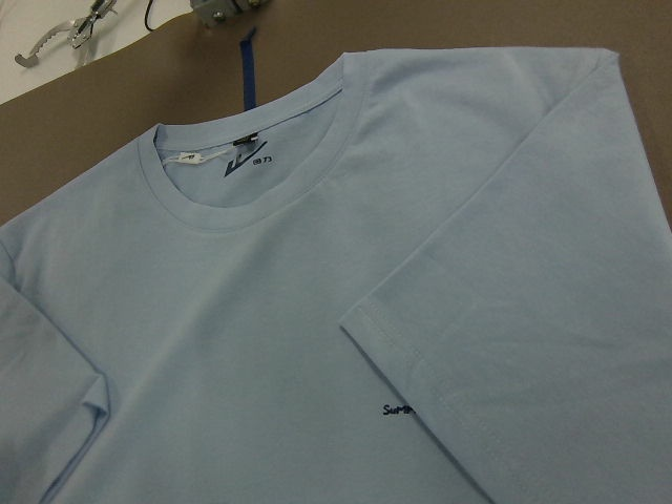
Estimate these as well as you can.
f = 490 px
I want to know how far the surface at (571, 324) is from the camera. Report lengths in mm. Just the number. 237
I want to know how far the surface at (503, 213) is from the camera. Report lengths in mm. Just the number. 269
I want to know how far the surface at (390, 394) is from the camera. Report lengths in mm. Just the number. 257
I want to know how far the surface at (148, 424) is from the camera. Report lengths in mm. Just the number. 300
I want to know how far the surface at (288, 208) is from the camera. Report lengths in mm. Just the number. 321
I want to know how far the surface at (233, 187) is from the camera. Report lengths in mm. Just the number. 345
